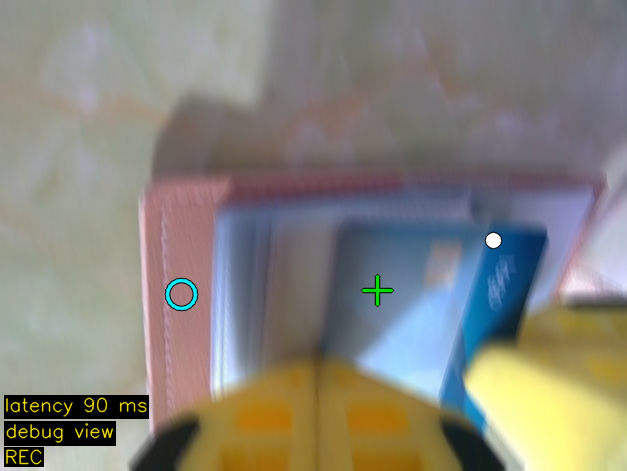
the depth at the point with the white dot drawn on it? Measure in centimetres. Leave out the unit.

9.4

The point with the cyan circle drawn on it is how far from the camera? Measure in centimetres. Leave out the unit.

7.5

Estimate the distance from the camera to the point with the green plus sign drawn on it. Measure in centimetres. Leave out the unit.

9.2

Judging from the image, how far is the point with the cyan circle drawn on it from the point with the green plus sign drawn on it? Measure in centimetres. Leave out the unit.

4.5

